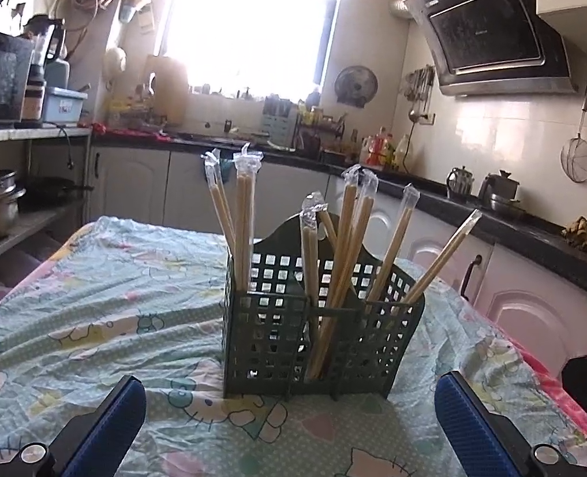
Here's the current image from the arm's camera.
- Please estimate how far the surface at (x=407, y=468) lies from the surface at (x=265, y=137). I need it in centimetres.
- They're about 209 centimetres apart.
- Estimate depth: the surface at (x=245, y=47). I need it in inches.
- 86 inches from the camera.
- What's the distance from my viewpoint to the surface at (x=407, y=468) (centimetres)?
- Estimated at 24 centimetres.
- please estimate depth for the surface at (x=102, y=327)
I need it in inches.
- I'd estimate 13 inches.
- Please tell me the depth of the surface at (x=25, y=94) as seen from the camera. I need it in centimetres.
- Depth: 88 centimetres.
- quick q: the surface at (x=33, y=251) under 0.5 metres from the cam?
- no
